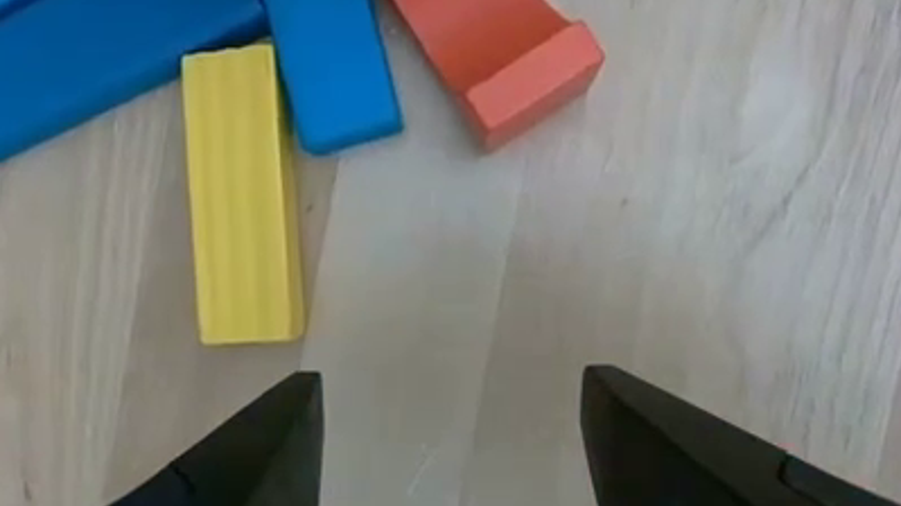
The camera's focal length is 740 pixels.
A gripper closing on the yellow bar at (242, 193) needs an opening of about 27 mm.
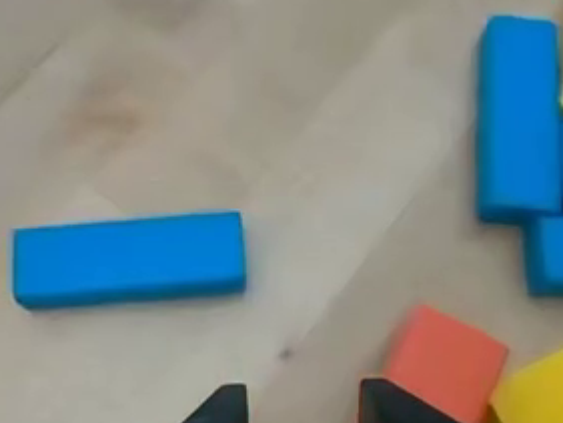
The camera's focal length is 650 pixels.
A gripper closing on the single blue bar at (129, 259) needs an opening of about 26 mm.
